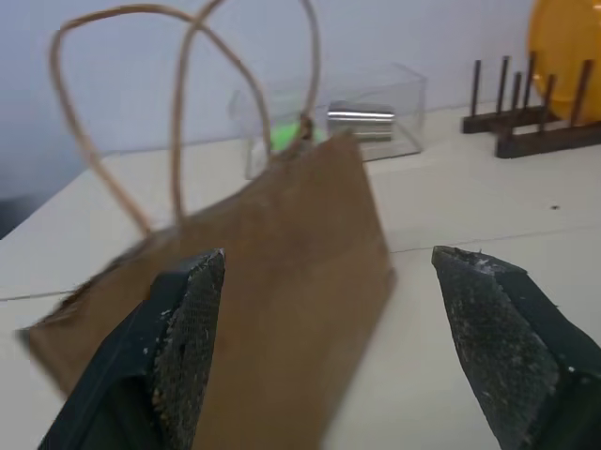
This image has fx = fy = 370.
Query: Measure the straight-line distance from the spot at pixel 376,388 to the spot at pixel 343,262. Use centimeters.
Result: 7 centimeters.
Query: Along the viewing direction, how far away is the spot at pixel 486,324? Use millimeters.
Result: 77 millimeters.
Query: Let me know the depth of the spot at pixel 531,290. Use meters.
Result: 0.07 meters.
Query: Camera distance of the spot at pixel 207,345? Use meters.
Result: 0.09 meters.
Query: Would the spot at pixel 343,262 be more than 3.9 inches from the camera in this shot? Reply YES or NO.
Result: YES.
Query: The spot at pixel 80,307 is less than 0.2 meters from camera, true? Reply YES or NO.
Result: YES.
